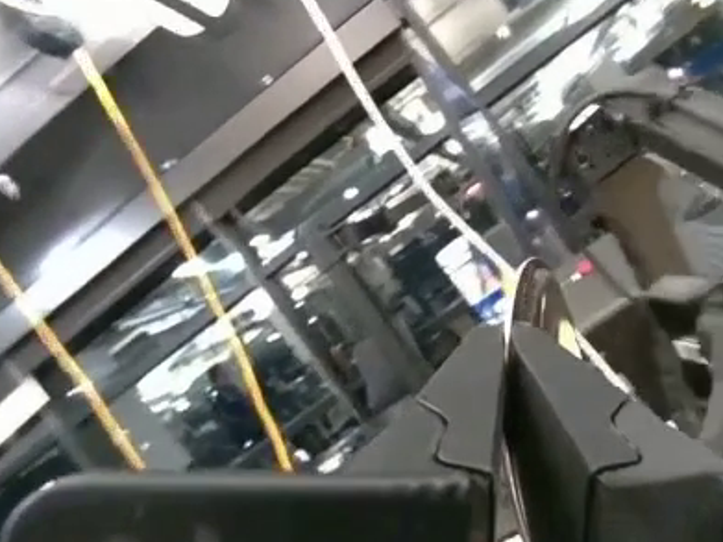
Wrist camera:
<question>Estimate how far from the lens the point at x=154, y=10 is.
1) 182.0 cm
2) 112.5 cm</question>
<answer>1</answer>
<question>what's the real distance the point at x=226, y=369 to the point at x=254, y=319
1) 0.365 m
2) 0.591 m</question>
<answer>1</answer>
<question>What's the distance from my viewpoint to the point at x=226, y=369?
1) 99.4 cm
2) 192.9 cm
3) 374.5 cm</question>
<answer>3</answer>
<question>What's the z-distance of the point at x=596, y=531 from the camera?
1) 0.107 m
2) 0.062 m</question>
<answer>2</answer>
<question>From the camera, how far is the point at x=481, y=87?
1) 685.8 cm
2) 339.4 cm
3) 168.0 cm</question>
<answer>2</answer>
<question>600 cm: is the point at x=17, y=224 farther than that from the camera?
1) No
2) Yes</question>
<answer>1</answer>
